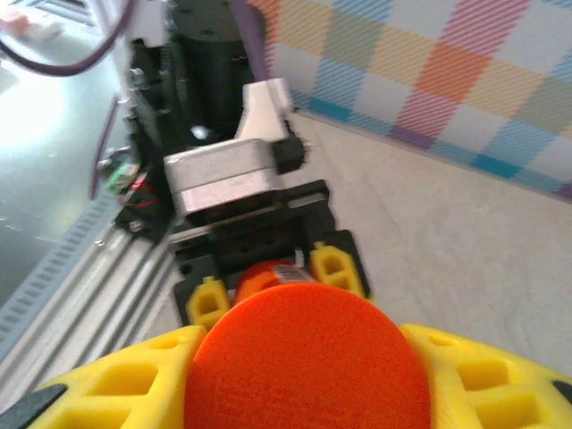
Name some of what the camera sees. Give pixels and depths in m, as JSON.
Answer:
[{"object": "cap", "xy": [307, 362], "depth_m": 0.069}]

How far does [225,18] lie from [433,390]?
0.665 ft

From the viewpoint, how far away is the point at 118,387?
0.214ft

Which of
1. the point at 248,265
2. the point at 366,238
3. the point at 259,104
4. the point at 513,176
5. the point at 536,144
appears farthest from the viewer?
the point at 513,176

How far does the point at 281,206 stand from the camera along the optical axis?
20.0 cm

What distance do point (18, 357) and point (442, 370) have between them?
1.496ft

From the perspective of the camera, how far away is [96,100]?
0.59 meters

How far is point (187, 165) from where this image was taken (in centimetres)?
13.5

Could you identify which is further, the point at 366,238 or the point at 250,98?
the point at 366,238

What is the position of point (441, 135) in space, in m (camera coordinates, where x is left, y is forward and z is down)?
(-0.308, 0.676, -0.155)

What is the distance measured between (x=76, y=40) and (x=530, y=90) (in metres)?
0.82

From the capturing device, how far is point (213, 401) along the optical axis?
0.215 ft

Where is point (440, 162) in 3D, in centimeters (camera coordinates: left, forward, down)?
(-28.5, 63.0, -9.7)

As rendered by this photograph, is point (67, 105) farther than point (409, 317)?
Yes

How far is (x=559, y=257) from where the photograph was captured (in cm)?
54.9

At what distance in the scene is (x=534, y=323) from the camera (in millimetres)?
481

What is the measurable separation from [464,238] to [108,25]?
0.55 metres

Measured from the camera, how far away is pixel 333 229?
0.637 feet
